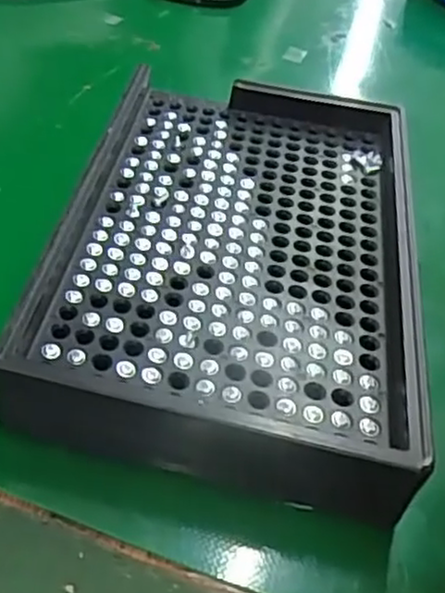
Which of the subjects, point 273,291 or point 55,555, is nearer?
point 55,555

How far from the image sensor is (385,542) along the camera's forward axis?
0.498 feet

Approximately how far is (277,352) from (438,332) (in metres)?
0.056

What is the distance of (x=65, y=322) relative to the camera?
0.532 feet

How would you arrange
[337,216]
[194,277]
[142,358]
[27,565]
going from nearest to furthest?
1. [27,565]
2. [142,358]
3. [194,277]
4. [337,216]

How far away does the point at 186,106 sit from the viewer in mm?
235

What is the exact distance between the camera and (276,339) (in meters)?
0.169

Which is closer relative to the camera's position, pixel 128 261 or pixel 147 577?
pixel 147 577

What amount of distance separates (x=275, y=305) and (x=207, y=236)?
0.096ft

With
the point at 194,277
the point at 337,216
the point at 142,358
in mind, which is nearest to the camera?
the point at 142,358

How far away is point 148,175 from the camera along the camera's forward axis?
207 mm

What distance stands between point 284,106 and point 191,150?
0.128 feet

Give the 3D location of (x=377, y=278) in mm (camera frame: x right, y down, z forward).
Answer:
(40, -5, 189)

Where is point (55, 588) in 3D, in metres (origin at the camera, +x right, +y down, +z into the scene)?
(-0.033, 0.056, 0.135)

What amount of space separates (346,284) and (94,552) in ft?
0.299

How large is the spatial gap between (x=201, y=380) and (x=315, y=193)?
80 mm

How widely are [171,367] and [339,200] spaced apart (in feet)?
0.271

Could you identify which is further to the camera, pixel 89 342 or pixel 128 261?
pixel 128 261

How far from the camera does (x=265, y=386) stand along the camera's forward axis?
0.159m

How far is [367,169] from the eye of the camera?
22.2cm

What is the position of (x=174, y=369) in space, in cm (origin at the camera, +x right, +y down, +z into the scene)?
(-1.1, 1.6, 15.8)

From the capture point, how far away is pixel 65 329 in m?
0.161

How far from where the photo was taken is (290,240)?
0.194 m
